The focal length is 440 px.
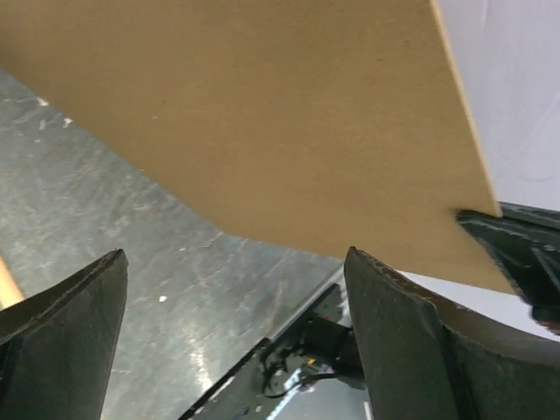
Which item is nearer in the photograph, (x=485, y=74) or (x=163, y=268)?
(x=163, y=268)

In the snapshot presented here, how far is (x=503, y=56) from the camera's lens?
0.640m

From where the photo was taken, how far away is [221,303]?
1.711ft

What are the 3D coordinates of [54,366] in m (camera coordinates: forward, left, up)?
(0.086, 0.046, -0.032)

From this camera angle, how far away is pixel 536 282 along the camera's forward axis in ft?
0.848

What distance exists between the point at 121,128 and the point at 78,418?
24.4 cm

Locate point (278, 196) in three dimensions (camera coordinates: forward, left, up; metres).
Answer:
(0.321, 0.001, 0.010)

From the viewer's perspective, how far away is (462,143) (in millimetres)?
181

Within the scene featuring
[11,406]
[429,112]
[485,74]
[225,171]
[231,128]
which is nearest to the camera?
[11,406]

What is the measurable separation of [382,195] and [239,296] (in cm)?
33.4

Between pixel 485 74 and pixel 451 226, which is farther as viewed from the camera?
pixel 485 74

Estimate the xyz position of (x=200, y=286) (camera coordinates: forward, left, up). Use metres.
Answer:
(0.487, 0.090, -0.086)

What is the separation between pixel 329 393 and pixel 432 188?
25.21 inches

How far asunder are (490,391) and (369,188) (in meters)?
0.190

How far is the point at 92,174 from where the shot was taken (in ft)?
1.171

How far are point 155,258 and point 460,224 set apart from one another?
28.7 centimetres

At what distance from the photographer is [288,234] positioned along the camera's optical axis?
41.3 centimetres

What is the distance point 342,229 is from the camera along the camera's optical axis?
335 millimetres

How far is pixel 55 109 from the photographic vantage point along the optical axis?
1.063 ft

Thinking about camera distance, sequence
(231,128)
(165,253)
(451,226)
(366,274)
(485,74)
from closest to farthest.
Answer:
(366,274) → (231,128) → (451,226) → (165,253) → (485,74)

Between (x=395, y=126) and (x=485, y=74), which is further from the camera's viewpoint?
(x=485, y=74)

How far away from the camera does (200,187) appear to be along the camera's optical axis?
370 mm

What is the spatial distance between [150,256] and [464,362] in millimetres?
379
